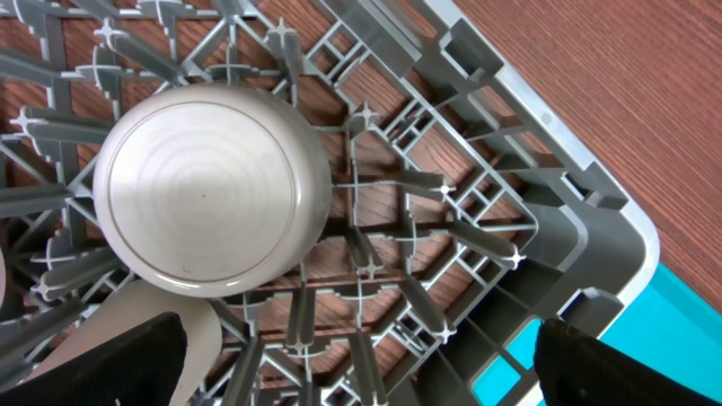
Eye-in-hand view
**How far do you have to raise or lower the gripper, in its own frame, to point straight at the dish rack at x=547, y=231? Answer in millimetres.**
down by 59 millimetres

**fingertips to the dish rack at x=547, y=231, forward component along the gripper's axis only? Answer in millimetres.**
153 millimetres

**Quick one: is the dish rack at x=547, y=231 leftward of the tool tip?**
nope

